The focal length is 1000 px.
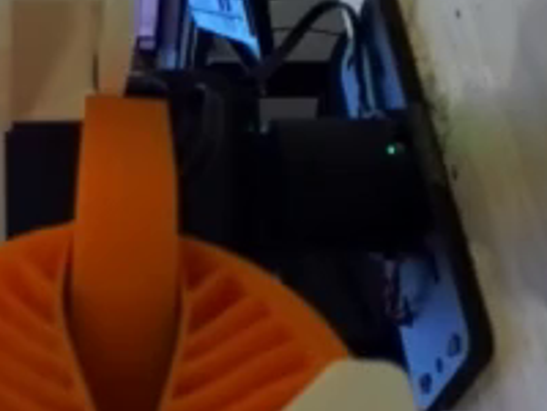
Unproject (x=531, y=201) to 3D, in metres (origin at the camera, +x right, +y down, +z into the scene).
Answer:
(0.089, -0.002, 0.375)

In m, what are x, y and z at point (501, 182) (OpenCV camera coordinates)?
(0.084, -0.009, 0.399)

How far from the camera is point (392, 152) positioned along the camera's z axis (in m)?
0.457

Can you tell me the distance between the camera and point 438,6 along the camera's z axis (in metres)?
0.457

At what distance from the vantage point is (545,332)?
368mm

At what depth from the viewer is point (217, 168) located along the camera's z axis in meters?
0.410

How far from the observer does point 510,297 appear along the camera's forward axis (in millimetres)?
394

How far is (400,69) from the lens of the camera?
48.0 cm

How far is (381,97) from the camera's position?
0.502 metres

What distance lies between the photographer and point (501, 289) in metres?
0.401

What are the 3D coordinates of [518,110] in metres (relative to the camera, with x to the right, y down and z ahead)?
(0.086, -0.034, 0.383)

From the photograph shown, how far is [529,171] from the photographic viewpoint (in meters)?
0.377
